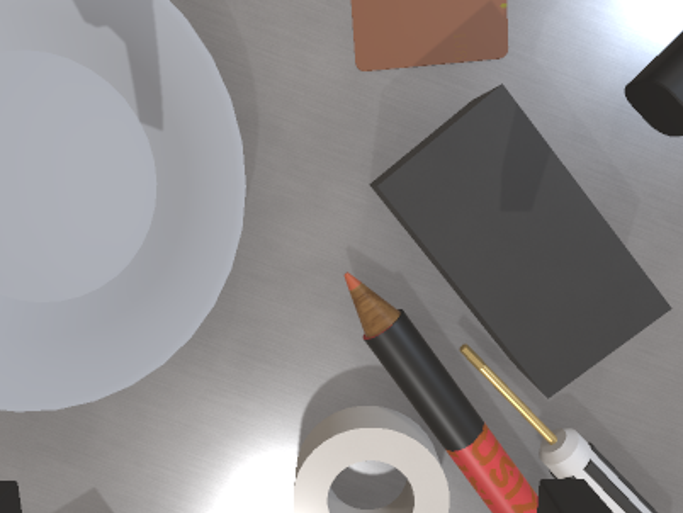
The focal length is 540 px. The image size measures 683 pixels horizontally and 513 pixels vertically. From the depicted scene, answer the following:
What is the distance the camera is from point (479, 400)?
0.214 m

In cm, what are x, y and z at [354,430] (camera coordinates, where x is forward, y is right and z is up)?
(19.5, 0.5, -6.3)

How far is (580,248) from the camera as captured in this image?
0.170 meters

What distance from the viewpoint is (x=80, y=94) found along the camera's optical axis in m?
0.190

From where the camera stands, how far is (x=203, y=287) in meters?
0.184

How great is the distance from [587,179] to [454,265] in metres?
0.071

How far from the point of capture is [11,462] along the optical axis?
21.4 centimetres

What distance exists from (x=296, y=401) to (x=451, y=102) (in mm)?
127

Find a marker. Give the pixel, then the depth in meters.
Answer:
[451, 418], 0.196 meters

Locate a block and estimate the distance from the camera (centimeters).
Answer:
(520, 242), 16.9 centimeters

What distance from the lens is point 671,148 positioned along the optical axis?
0.201 metres

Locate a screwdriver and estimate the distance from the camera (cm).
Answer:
(598, 473), 20.0 cm

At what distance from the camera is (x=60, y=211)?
0.643 ft

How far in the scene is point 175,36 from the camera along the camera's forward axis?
0.566ft

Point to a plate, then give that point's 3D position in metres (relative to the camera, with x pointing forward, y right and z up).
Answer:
[46,170], at (0.194, -0.108, 0.031)

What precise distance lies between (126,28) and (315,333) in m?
0.126

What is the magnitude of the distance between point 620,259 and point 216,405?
6.02 inches

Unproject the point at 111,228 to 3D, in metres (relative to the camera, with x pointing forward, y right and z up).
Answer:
(0.197, -0.085, 0.010)
